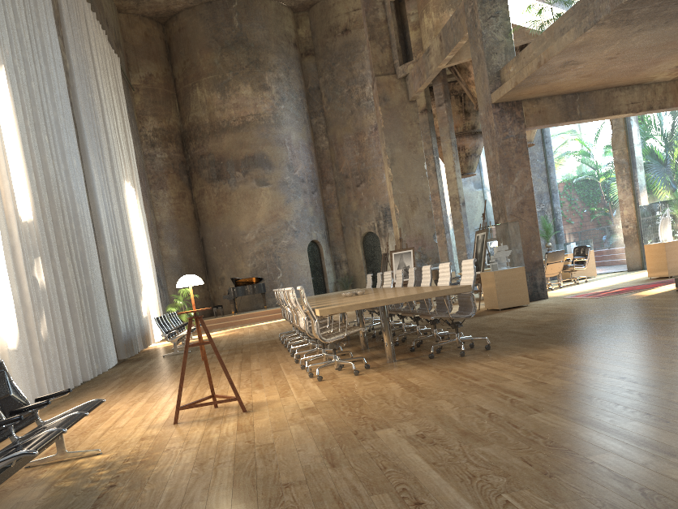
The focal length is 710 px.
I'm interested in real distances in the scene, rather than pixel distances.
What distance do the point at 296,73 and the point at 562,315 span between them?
2016 cm

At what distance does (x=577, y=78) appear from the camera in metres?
12.9

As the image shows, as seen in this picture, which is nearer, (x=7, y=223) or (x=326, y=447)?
(x=326, y=447)

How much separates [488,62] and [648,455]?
11.7 meters

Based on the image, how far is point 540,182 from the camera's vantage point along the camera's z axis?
20.8 metres

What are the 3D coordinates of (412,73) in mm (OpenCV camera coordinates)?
(2017, -4914, 20171)

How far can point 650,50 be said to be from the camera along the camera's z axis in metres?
11.8

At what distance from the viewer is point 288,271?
26737mm

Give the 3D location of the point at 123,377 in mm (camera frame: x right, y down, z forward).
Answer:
(-3464, 1983, 11367)

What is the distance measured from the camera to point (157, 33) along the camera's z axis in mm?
27825

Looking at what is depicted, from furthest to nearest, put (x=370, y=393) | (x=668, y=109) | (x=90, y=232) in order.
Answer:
(x=668, y=109)
(x=90, y=232)
(x=370, y=393)

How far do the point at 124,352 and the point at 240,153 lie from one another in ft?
43.8

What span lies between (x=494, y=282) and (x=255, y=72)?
16847 mm

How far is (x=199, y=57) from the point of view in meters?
27.1

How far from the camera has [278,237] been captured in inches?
1052

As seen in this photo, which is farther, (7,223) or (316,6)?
(316,6)

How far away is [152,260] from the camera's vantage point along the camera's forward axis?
21.6m

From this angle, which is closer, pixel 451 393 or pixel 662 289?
pixel 451 393

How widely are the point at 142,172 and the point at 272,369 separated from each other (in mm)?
17420

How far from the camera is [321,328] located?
918 cm

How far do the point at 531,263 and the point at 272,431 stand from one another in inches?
384

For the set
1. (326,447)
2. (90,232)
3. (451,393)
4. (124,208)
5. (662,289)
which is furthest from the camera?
(124,208)

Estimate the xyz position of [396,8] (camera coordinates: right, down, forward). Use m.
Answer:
(1.75, -7.32, 22.33)
